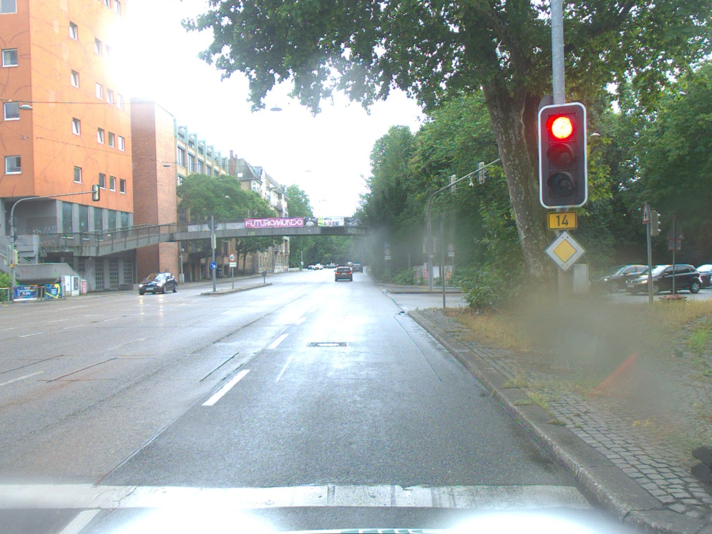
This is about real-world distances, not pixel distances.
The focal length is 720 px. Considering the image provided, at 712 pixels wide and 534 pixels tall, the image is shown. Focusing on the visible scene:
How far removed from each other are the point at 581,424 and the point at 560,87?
17.5 ft

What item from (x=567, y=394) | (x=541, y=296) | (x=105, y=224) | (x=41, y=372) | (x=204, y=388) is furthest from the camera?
(x=105, y=224)

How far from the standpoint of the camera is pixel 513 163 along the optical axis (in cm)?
2256

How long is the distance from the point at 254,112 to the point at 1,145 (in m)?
44.4

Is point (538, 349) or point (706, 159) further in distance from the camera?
point (706, 159)

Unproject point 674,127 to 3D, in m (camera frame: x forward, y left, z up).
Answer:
(57.53, -25.57, 10.68)

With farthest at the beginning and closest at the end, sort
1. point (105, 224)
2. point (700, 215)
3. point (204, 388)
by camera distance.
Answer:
point (105, 224) → point (700, 215) → point (204, 388)

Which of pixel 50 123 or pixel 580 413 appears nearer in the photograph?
pixel 580 413

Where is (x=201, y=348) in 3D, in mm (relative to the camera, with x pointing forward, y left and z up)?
(14148, 3035, -1518)

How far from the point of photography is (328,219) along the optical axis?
74.7 meters

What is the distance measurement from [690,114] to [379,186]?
93.0ft

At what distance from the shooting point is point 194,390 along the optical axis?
924 centimetres

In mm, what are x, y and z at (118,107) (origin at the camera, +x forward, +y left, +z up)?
(69637, 23010, 14674)

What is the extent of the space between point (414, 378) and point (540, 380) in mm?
1989

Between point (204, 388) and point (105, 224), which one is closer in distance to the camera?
point (204, 388)

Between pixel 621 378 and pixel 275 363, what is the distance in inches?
212

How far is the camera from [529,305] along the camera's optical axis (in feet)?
70.3

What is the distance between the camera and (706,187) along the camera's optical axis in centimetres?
5476

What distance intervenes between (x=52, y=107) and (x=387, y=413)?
57.7 meters

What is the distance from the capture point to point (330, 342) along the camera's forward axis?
48.9 feet

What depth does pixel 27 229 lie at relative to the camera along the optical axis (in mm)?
58660

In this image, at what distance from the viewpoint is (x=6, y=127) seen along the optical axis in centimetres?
5574

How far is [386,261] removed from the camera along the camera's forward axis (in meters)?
69.3
